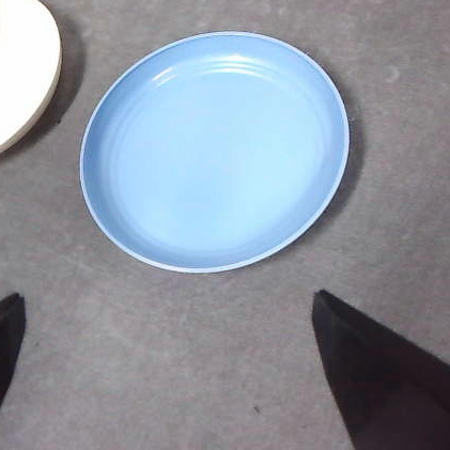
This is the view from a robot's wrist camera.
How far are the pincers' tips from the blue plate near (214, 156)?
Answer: 257 mm
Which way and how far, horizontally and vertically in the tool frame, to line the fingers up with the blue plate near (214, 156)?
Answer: right 35 mm, down 37 mm
